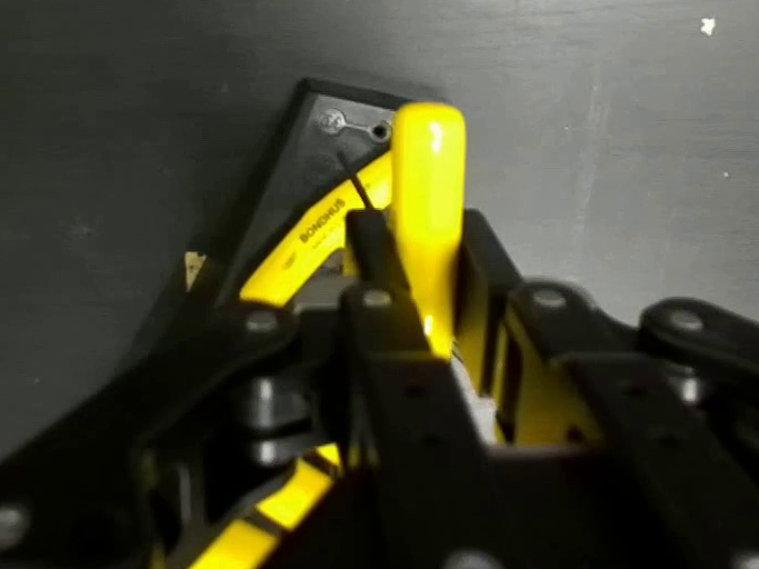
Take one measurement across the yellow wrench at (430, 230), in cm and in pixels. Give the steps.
Physical size ≈ 1.3 cm
Opposite edges: (390, 228), (460, 232)
Size in pixels = √((460 − 390)² + (232 − 228)²) = 70 px
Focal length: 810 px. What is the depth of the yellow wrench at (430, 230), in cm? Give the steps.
Depth = focal length × physical size ÷ size in pixels = 810 × 1.3 ÷ 70 = 15.0 cm
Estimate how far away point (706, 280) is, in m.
0.316
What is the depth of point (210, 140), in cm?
29.2
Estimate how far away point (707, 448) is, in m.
0.088
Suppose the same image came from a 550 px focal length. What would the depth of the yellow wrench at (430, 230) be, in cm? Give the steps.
Depth = focal length × physical size ÷ size in pixels = 550 × 1.3 ÷ 70 = 10.2 cm
